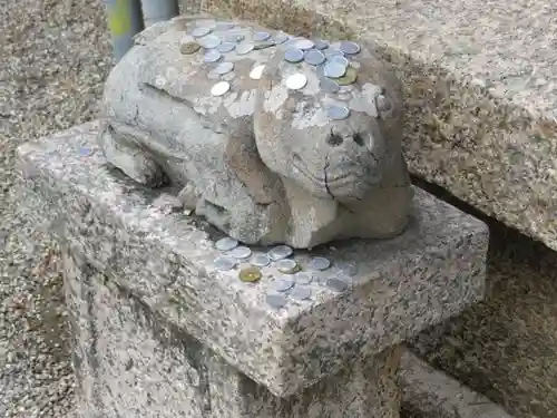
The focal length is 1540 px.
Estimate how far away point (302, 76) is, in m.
1.389
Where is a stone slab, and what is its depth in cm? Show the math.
Pixel: (240, 307)
Endpoints: (26, 203), (457, 313)
Size in pixels = √((457 - 26)² + (313 - 203)²) = 445 px
Physical size ≈ 42.9 cm
Distance from the camera = focal length · physical size / size in pixels = 1540 · 42.9 / 445 = 148.5 cm
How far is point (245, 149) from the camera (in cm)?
144.3
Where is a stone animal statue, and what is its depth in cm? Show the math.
Pixel: (262, 132)
Endpoints: (108, 80), (409, 181)
Size in pixels = √((409 - 108)² + (181 - 80)²) = 317 px
Physical size ≈ 29.9 cm
Distance from the camera = focal length · physical size / size in pixels = 1540 · 29.9 / 317 = 145.3 cm
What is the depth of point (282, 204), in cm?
145.5
